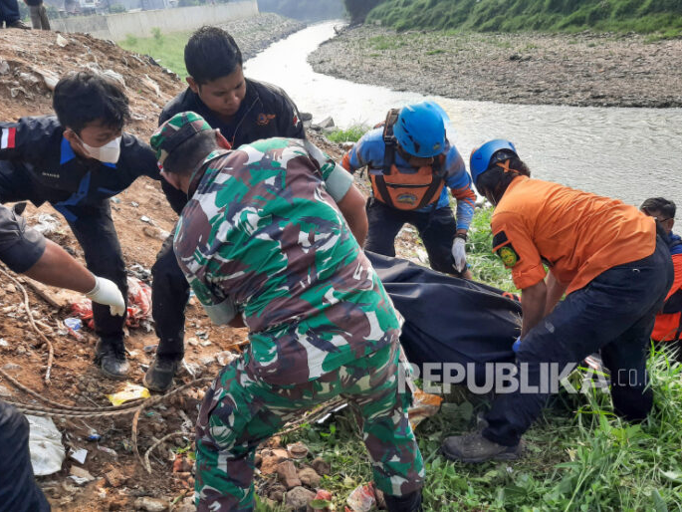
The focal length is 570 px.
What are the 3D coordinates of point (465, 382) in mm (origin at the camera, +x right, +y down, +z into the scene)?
(608, 615, 2766)

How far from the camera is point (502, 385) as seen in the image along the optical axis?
107 inches

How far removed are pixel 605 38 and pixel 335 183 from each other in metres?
17.8

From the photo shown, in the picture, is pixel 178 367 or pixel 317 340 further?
pixel 178 367

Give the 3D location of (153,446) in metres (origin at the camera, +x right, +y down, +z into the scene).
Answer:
(-0.83, 0.85, 2.53)

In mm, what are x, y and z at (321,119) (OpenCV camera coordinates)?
(-439, -3028, 12560)

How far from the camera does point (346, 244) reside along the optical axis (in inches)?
69.8

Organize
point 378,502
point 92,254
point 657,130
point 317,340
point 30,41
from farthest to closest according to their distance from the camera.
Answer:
point 657,130, point 30,41, point 92,254, point 378,502, point 317,340

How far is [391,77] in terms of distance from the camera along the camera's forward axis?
57.7 ft

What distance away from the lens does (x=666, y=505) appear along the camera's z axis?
224 centimetres

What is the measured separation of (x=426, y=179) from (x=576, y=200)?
4.51 feet

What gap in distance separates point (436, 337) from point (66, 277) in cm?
164

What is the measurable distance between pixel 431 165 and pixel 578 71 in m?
12.0

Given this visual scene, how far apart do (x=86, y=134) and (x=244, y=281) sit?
4.17ft

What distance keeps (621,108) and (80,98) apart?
1094cm

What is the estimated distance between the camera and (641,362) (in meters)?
2.68

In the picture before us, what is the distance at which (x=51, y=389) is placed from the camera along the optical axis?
2654 mm

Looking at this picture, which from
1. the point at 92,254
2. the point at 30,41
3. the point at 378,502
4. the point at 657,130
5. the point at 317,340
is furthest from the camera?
the point at 657,130

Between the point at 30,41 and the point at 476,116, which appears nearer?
the point at 30,41

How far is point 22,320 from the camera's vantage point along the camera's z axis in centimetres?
295

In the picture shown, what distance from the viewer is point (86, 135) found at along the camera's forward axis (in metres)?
2.49

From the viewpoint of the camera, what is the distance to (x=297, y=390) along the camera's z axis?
173cm
